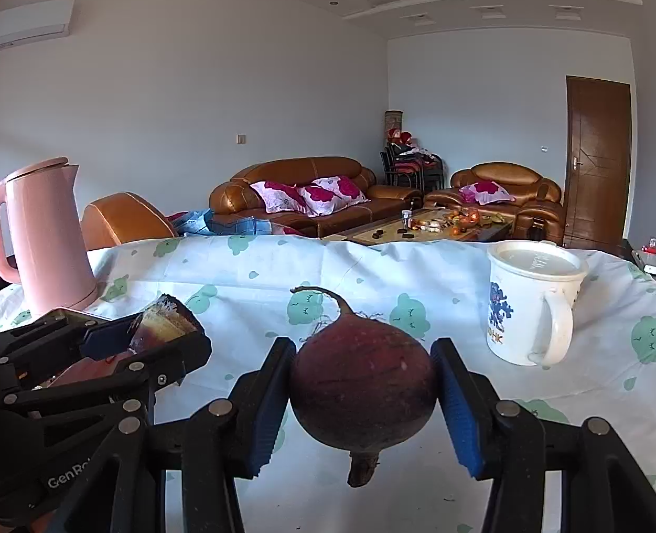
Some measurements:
Operator: In terms of distance to the camera, which is greater: the point at (199, 123) or the point at (297, 26)? Tell me briefly.
Robot: The more distant is the point at (297, 26).
Operator: How far does the point at (622, 183) sit from the point at (297, 26)? Tell me briefly.
Robot: Straight line: 4.22m.
Operator: what's the real distance the point at (178, 201) to the point at (477, 67)
Tell me briefly.
Robot: About 3.86m apart.
Operator: Which is closest to the camera between the point at (178, 201) and the point at (321, 34)? Tell me briefly.
Robot: The point at (178, 201) is closer to the camera.
Operator: Say how far the point at (321, 34) is from the point at (199, 123). Tell me briefly.
Robot: Looks like 1.94m.
